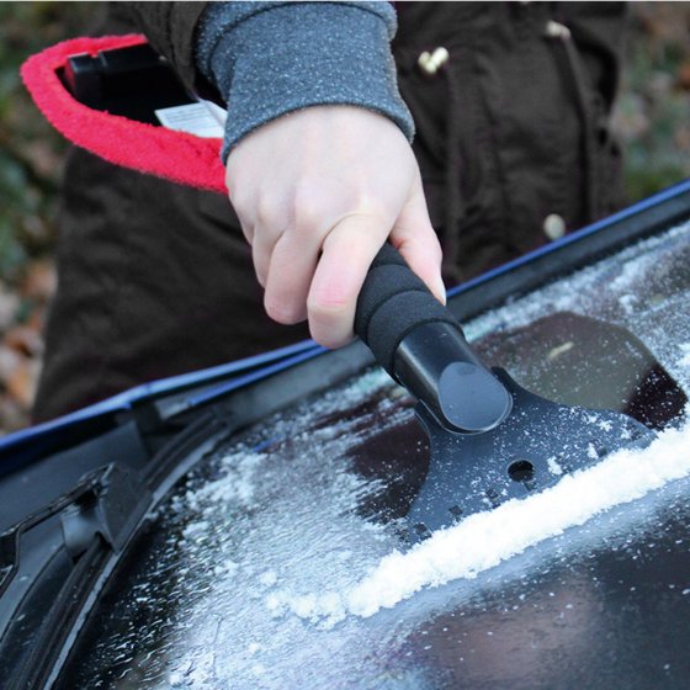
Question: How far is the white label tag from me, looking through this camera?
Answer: 816 mm

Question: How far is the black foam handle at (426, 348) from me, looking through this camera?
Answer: 617 mm

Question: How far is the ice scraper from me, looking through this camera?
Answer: 613 mm

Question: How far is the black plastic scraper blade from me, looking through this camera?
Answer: 613 mm

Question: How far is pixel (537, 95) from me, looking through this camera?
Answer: 903 mm

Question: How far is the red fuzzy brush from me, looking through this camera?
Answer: 802 mm

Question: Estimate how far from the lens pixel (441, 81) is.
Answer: 870 mm

